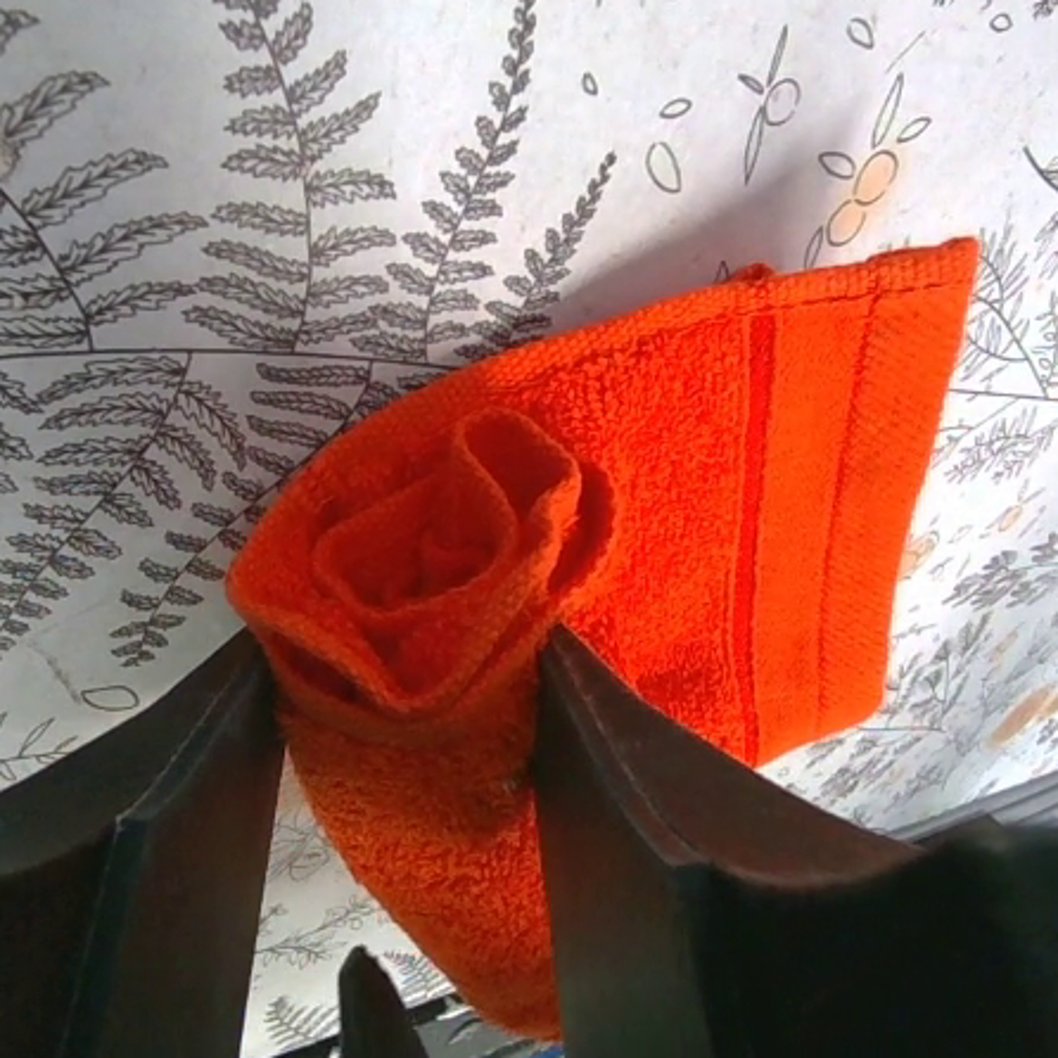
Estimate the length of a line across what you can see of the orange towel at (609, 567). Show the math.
True span ≈ 12.1 cm
Opposite edges: (337, 845), (920, 250)
Apparent span = √((920 - 337)² + (845 - 250)²) = 833 px
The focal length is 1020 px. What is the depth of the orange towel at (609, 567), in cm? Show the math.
Distance from the camera = focal length × true span / apparent span = 1020 × 12.1 / 833 = 14.8 cm
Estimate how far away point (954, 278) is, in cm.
15.2
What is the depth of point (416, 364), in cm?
13.6
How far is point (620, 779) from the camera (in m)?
0.09
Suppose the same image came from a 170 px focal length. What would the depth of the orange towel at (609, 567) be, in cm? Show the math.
Distance from the camera = focal length × true span / apparent span = 170 × 12.1 / 833 = 2.5 cm
